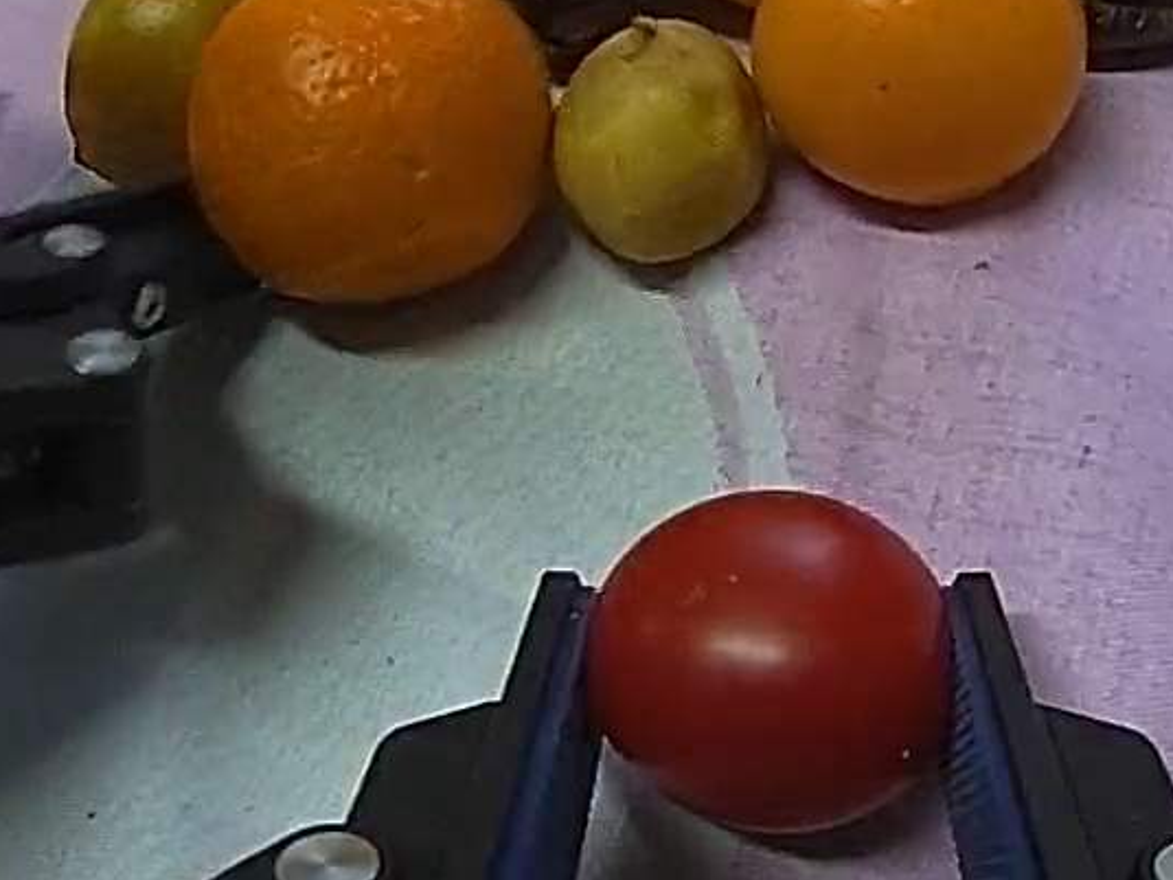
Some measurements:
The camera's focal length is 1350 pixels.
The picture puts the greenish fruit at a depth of 0.169 metres.
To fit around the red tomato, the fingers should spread 0.029 metres.
